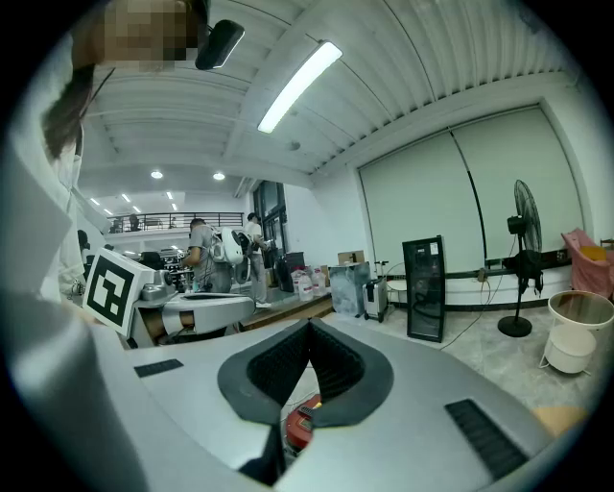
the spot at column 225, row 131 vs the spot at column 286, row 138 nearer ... the spot at column 225, row 131
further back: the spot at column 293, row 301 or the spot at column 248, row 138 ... the spot at column 293, row 301
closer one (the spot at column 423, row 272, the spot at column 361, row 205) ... the spot at column 423, row 272
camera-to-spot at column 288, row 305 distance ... 248 centimeters
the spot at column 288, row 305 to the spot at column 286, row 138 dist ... 283 centimeters
